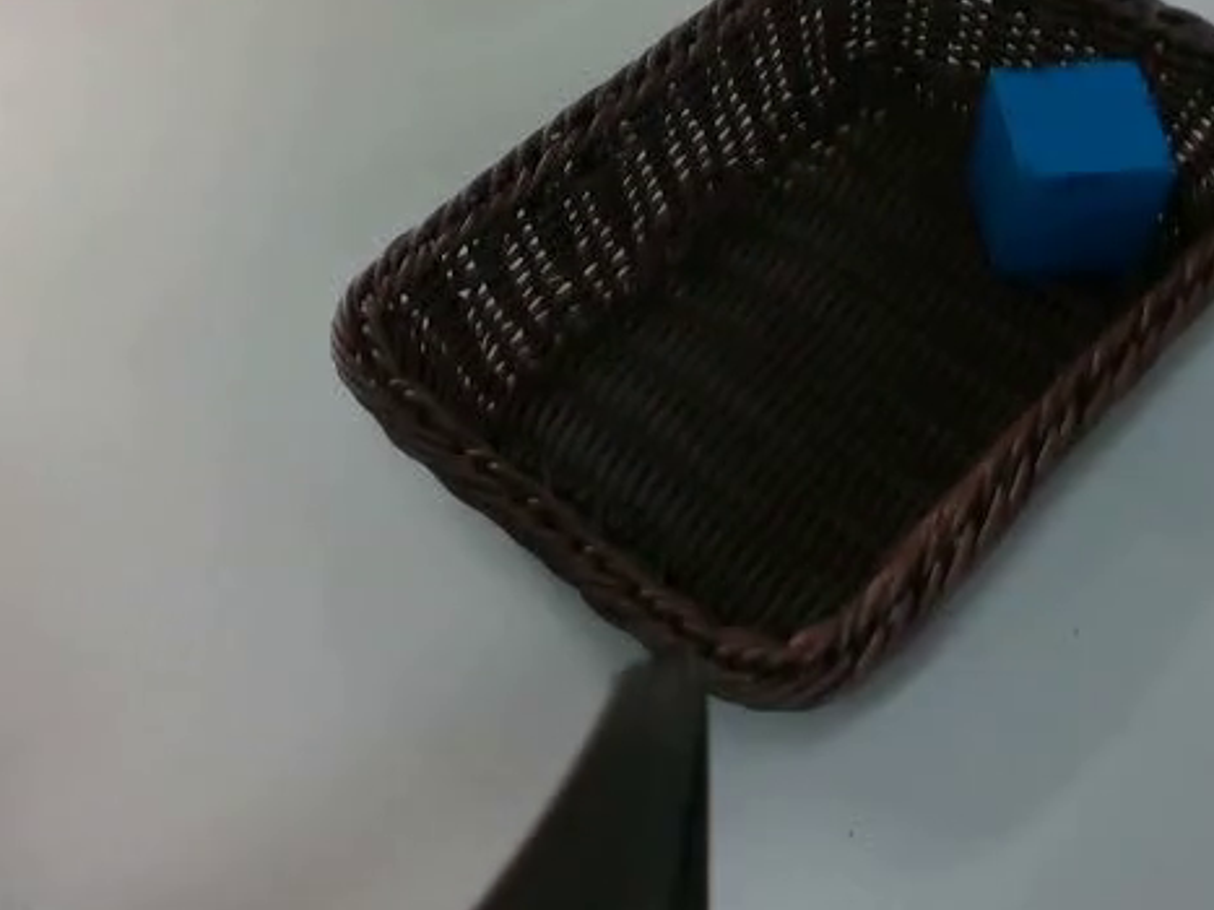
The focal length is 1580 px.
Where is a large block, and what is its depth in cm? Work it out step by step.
Location: (1069, 167)
Edge pixels: (1073, 63), (1073, 274)
Apparent size = 274 - 63 = 211 px
Physical size ≈ 6.9 cm
Distance = focal length · physical size / apparent size = 1580 · 6.9 / 211 = 51.7 cm
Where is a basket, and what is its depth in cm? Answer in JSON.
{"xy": [578, 133], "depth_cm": 50.0}
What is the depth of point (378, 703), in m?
0.456
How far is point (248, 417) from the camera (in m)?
0.518
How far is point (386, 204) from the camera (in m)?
0.578
